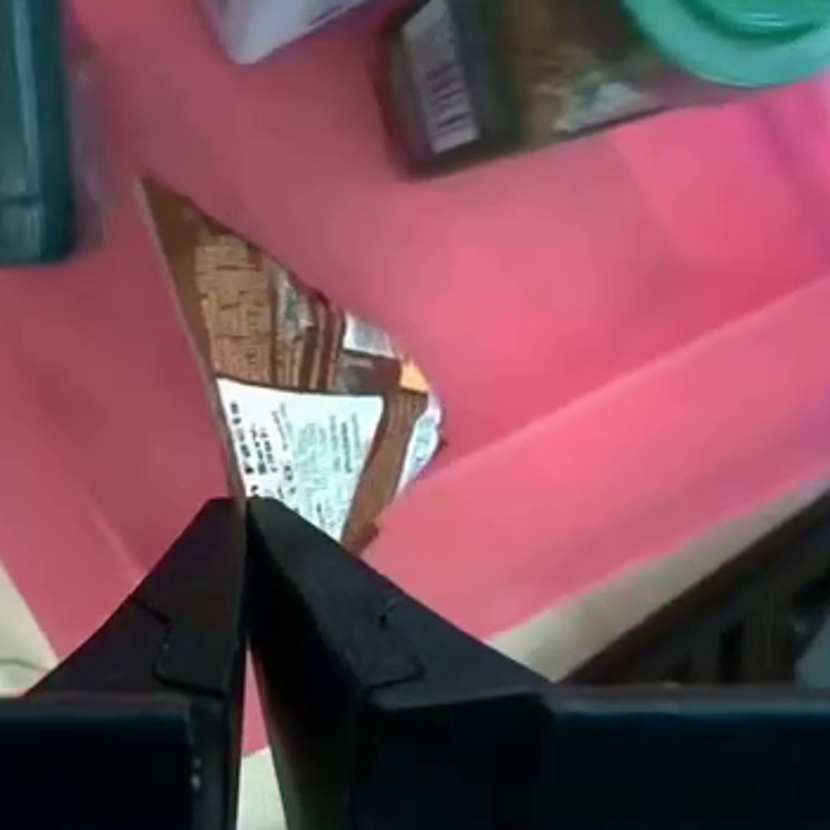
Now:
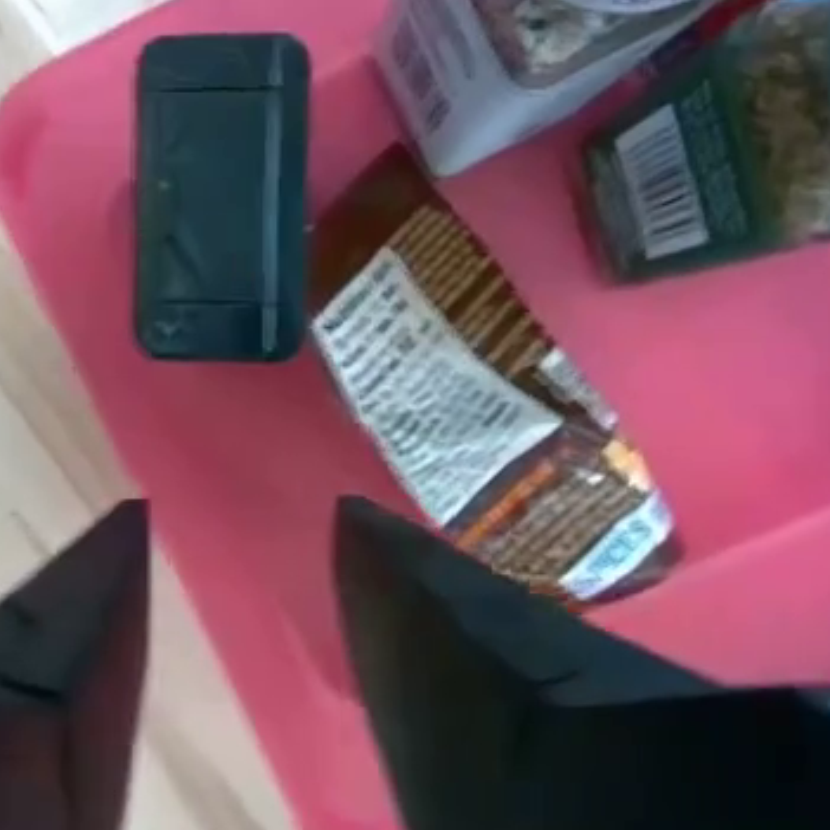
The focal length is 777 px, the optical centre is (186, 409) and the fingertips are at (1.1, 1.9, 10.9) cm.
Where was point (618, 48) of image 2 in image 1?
out of view
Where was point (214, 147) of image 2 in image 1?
out of view
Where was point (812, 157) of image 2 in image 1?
[554, 55]
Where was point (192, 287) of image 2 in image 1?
out of view
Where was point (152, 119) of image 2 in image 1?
out of view
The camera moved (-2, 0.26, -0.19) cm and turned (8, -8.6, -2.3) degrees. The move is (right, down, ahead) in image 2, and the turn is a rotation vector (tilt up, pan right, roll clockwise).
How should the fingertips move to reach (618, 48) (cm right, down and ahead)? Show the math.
In image 1: out of view, so can't triangulate
Estimated depth ≈ 13.0 cm
Right of the camera = (x - centre x) * depth / focal length = (618 - 186) * 13.0 / 777 = 7.2 cm
Down from the camera = (y - centre y) * depth / focal length = (48 - 409) * 13.0 / 777 = -6.0 cm
Offset = (right, down, depth) - fingertips = (7.2, -6.0, 13.0) - (1.1, 1.9, 10.9) = (6.1, -7.9, 2.1) cm
Between the fingers? no
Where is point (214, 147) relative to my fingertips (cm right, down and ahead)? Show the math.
In image 1: out of view, so can't triangulate
Estimated depth ≈ 13.3 cm
Right of the camera = (x - centre x) * depth / focal length = (214 - 186) * 13.3 / 777 = 0.5 cm
Down from the camera = (y - centre y) * depth / focal length = (147 - 409) * 13.3 / 777 = -4.5 cm
Offset = (right, down, depth) - fingertips = (0.5, -4.5, 13.3) - (1.1, 1.9, 10.9) = (-0.6, -6.4, 2.4) cm
Between the fingers? no
